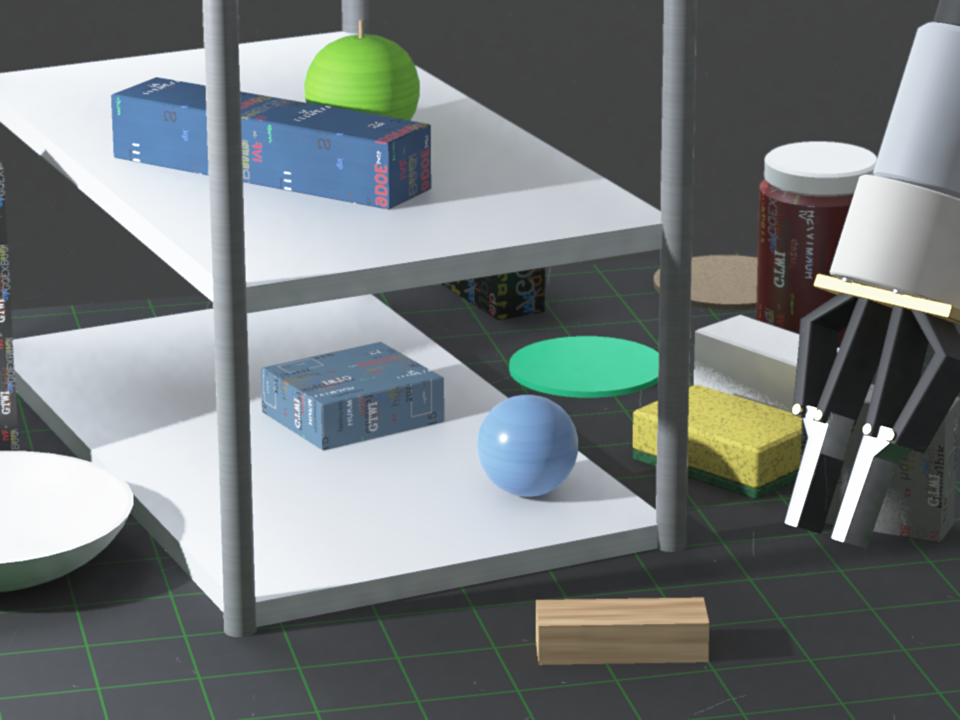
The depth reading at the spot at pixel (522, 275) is 218 cm.
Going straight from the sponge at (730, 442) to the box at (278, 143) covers 31 cm.
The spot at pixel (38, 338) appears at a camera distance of 211 cm.
